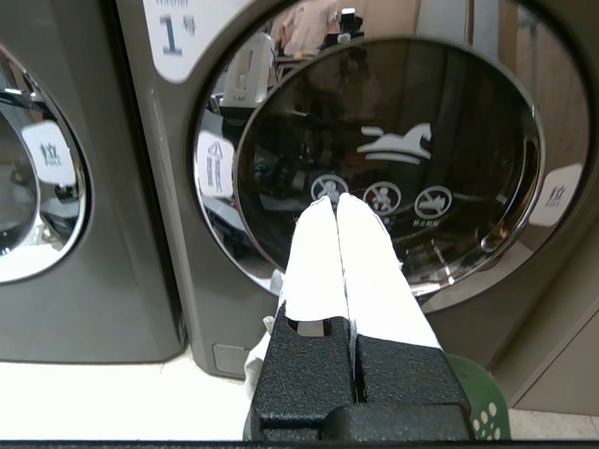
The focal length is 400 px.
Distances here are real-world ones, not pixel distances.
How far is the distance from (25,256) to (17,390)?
410 millimetres

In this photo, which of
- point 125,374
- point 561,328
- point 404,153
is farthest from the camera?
point 125,374

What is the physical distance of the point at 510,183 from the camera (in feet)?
1.81

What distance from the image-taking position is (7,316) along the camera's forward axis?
815 mm

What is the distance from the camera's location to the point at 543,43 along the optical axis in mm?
426

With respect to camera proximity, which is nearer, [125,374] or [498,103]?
[498,103]

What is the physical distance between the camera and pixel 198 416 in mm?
878

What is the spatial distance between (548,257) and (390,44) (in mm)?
437

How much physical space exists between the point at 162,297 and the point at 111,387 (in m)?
0.28

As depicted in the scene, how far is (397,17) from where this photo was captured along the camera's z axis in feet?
1.36

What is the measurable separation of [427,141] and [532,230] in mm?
224

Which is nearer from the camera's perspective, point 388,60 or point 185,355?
point 388,60

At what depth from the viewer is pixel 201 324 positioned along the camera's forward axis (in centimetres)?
81.0

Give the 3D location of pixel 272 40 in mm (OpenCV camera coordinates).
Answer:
(-29, -198, 436)

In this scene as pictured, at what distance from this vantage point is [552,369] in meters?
0.83

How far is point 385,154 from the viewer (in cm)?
53.0

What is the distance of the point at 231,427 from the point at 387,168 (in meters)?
0.66

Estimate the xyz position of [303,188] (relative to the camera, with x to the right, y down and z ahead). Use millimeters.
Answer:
(5, -50, 567)

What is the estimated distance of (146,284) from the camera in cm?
77.6

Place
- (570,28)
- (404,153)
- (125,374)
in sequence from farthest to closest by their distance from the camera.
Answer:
(125,374) > (404,153) > (570,28)

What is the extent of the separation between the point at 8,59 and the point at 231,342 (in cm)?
60.5

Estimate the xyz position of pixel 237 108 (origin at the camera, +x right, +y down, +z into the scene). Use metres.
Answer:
(-0.075, -0.141, 0.492)
